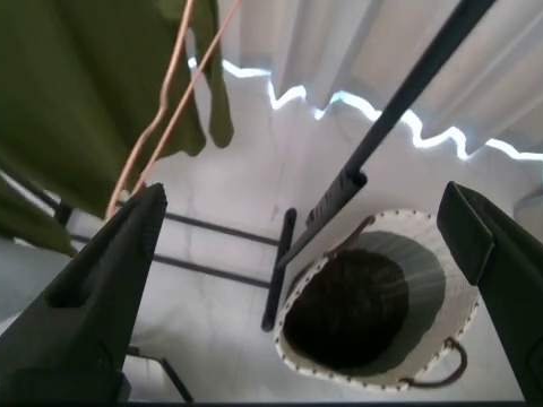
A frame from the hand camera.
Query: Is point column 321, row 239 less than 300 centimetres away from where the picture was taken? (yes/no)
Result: yes
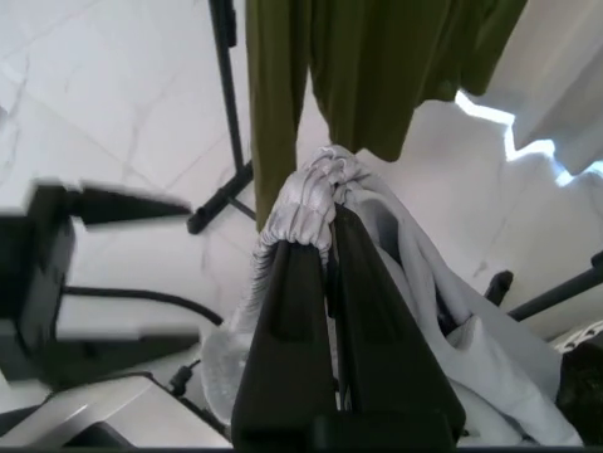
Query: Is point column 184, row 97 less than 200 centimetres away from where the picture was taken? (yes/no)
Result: yes
